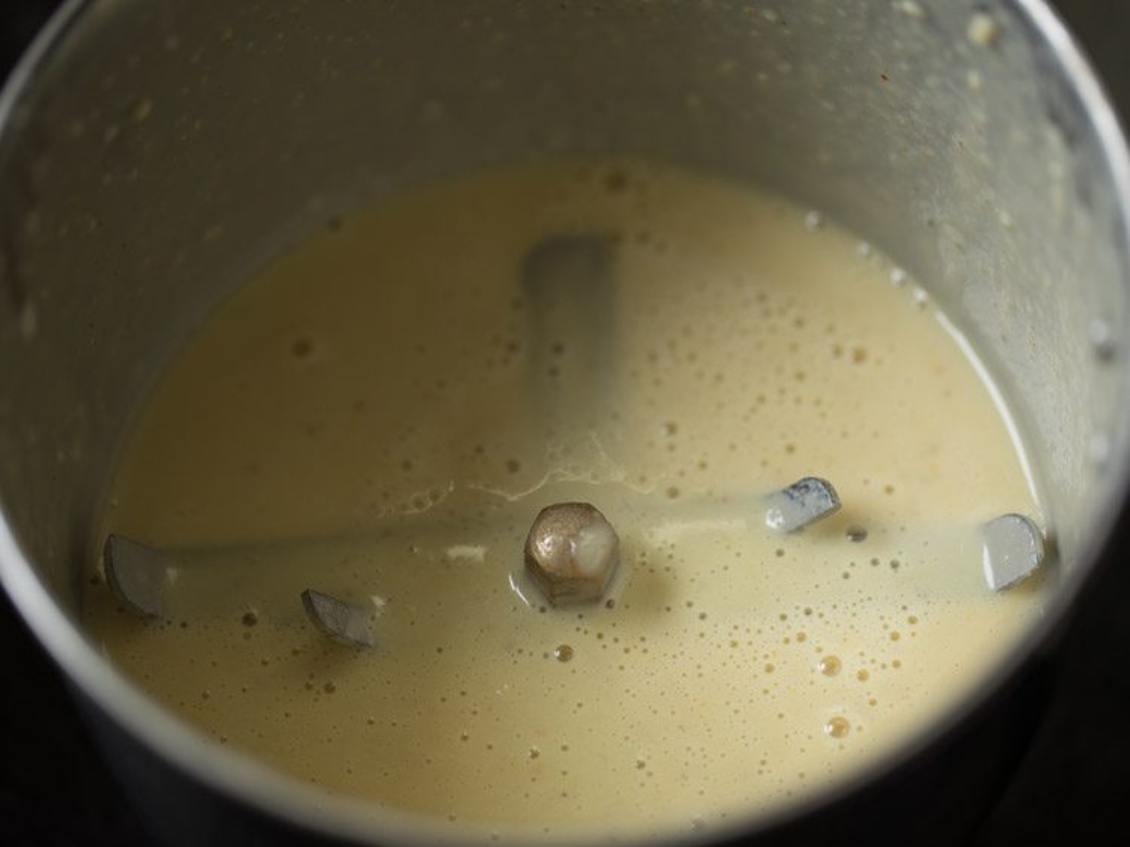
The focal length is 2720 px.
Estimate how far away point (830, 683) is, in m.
0.305
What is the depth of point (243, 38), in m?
0.310
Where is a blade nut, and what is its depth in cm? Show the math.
Location: (571, 553)
Edges: (568, 504), (574, 602)
Size in pixels = √((574 - 568)² + (602 - 504)²) = 98 px
Real size ≈ 1.1 cm
Depth = focal length × real size / size in pixels = 2720 × 1.1 / 98 = 30.5 cm
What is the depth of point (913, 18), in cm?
30.1
